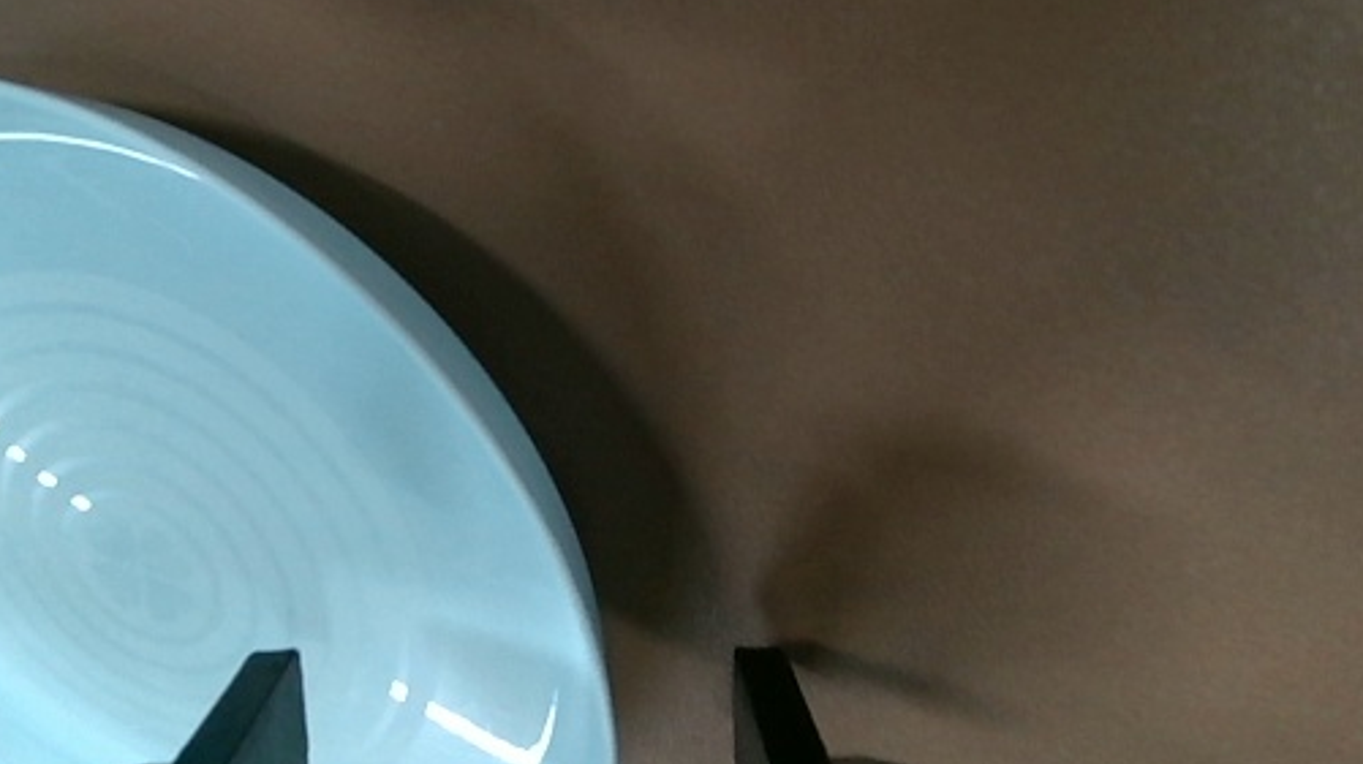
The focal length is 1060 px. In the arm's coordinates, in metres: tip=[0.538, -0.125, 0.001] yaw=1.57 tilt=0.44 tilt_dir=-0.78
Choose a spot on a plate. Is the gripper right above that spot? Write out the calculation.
Plate: at (80, 425)
Spot straight below the gripper: (522, 679)
Error right in the picture ≈ -0.079 m
Error up in the picture ≈ 0.033 m
Picture right, in the arm's axes = (cos(yaw), sin(yaw)) = (cos(1.57), sin(1.57)) = (0.001, 1.000)
Picture up, in the arm's axes = (-sin(yaw), cos(yaw)) = (-1.000, 0.001)
Move = error right × picture right + error up × picture up = -0.079 × (0.001, 1.000) + 0.033 × (-1.000, 0.001) = (-0.033, -0.079) m
New position = tip + move = (0.538, -0.125) + (-0.033, -0.079) = (0.505, -0.204) m
Length of the move = √((-0.033)² + (-0.079)²) = 0.086 m
Lined up (within 0.02 m)? 0.086 ≥ 0.02, so no
